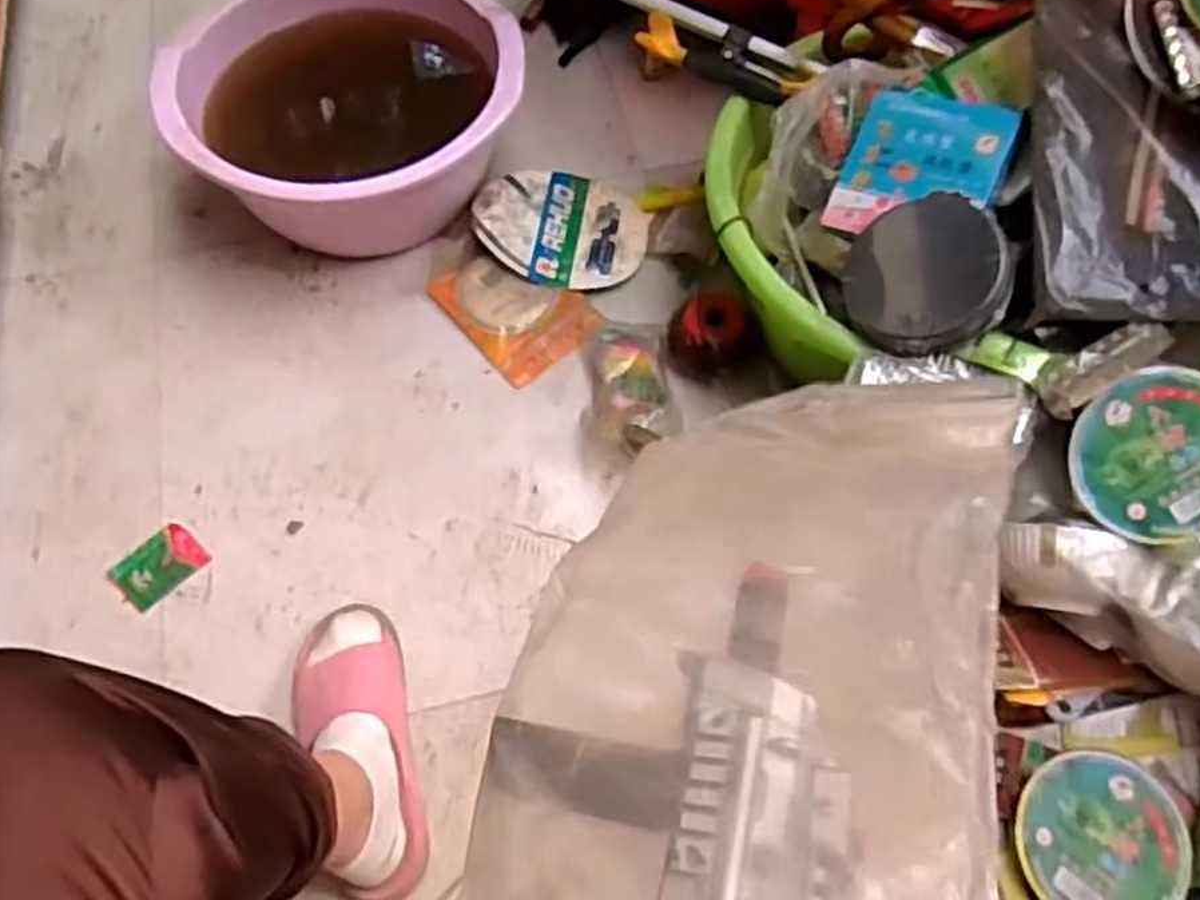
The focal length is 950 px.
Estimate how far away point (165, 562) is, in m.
0.92
